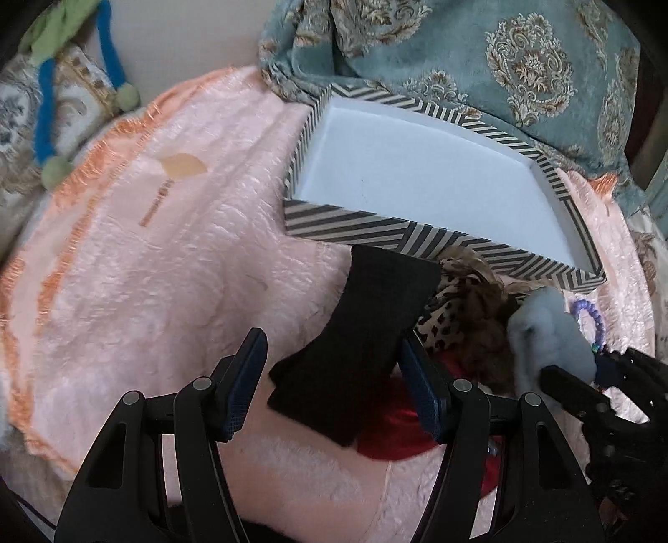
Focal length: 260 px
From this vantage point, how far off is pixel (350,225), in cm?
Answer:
15.5 cm
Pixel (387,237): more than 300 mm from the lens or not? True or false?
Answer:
false
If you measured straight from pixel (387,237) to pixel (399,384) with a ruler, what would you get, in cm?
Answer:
8.9 cm
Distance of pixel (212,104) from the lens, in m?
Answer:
0.273 m
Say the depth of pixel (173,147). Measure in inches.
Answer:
9.1 in
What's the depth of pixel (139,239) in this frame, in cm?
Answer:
17.0 cm
